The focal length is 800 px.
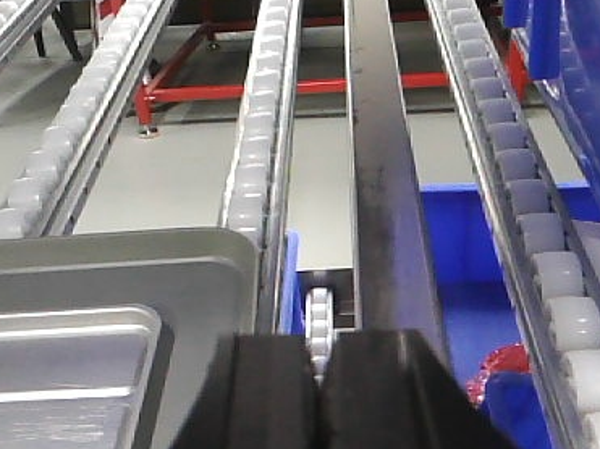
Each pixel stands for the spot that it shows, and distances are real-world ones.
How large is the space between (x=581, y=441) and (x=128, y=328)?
0.206 meters

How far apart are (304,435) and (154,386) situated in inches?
10.70

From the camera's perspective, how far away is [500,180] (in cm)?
50.0

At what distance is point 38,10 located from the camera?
85.6cm

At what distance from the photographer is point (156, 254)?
0.433 meters

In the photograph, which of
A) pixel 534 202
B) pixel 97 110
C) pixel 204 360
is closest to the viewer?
pixel 204 360

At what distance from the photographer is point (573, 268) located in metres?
0.401

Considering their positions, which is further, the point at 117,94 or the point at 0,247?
the point at 117,94

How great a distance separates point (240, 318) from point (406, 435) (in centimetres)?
28.4

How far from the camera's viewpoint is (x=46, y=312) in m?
0.399

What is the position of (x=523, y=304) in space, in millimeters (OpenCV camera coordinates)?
(113, 40, 408)

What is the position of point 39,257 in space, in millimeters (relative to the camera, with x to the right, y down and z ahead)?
(-141, 18, 440)

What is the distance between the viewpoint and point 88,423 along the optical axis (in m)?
0.339

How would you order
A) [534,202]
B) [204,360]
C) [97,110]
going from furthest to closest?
[97,110] > [534,202] > [204,360]

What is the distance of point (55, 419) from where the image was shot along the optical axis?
344mm

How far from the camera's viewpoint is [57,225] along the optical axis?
0.528 m

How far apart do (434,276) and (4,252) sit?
0.235 m

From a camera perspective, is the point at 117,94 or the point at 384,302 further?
the point at 117,94

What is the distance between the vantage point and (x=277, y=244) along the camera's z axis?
457mm

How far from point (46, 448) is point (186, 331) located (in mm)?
78

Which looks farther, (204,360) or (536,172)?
(536,172)

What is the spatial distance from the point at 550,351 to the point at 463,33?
15.42 inches

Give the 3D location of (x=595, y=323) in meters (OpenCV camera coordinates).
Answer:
(0.134, 0.045, 0.367)
